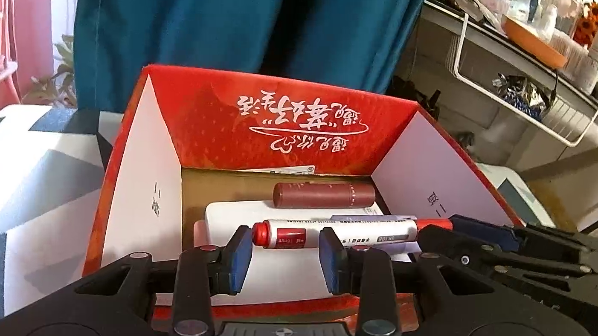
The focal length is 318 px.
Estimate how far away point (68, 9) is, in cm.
58.7
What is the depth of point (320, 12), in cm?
38.2
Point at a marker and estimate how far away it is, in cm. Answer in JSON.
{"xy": [354, 232], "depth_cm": 16.5}
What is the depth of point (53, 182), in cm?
27.4
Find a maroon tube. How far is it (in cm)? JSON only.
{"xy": [324, 194], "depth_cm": 29.4}
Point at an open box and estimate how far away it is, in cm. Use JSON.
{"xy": [290, 117], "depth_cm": 32.9}
